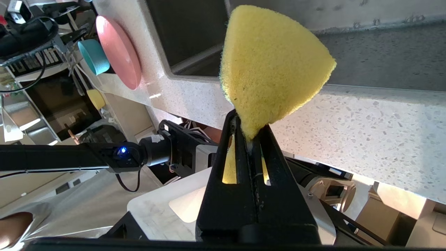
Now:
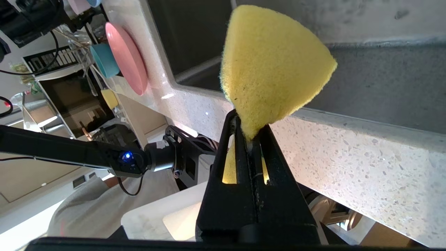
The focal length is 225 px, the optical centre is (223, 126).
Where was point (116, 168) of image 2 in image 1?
[113, 165]
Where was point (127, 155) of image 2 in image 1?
[123, 150]
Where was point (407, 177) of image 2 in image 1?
[405, 134]
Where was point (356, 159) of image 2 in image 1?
[358, 123]
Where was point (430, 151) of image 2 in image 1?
[426, 105]
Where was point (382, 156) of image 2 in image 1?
[382, 116]
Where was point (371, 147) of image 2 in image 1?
[373, 109]
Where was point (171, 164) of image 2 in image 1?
[167, 158]
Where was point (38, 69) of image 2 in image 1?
[18, 70]
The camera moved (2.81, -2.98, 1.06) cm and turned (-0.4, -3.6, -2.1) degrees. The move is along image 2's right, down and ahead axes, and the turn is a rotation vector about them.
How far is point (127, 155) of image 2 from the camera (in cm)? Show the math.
Match in image 1: (123, 150)
Lens distortion: small
With the camera's turn undone = (123, 150) rotated by (0.4, 3.6, 2.1) degrees = (139, 144)
Disparity in x = 139 - 127 = 12 px
Pixels from centre = 139 - 223 = -84 px
Depth = (focal length * move right - pixels from centre * move ahead) / disparity = (225 * 2.81 - (-84) * 1.06) / 12 = (632.25 - (-89.04)) / 12 = 721.29 / 12 = 60.1 cm
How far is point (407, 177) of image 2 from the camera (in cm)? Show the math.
Match in image 1: (405, 134)
Lens distortion: small
With the camera's turn undone = (405, 134) rotated by (0.4, 3.6, 2.1) degrees = (429, 140)
Disparity in y = 140 - 177 = -37 px
Pixels from centre = 140 - 126 = 14 px
Depth = (focal length * move down - pixels from centre * move ahead) / disparity = (225 * (-2.98) - 14 * 1.06) / (-37) = (-670.5 - 14.84) / (-37) = -685.34 / (-37) = 18.5 cm
